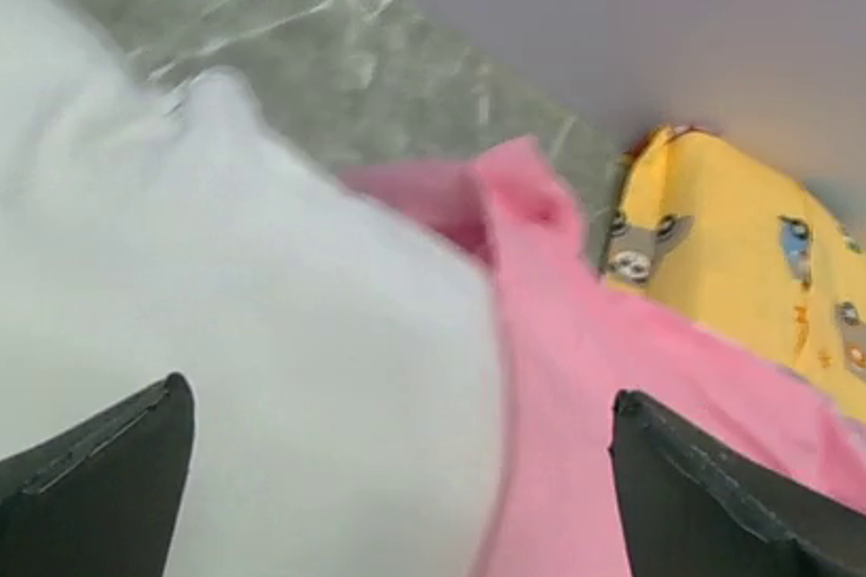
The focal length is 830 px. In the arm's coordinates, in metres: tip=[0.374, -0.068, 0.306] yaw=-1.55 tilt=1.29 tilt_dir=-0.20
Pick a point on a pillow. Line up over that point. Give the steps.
Pillow: at (15, 258)
Spot straight below the gripper: (207, 459)
Gap right in the picture ≈ -0.053 m
Gap up in the picture ≈ 0.045 m
Picture right, in the arm's axes = (cos(yaw), sin(yaw)) = (cos(-1.55), sin(-1.55)) = (0.021, -1.000)
Picture up, in the arm's axes = (-sin(yaw), cos(yaw)) = (1.000, 0.021)
Move = gap right × picture right + gap up × picture up = -0.053 × (0.021, -1.000) + 0.045 × (1.000, 0.021) = (0.044, 0.054) m
Goal = tip + move = (0.374, -0.068) + (0.044, 0.054) = (0.418, -0.014) m
Length of the move = √(0.044² + 0.054²) = 0.070 m
Already lined up (within 0.02 m)? 0.070 ≥ 0.02, so no
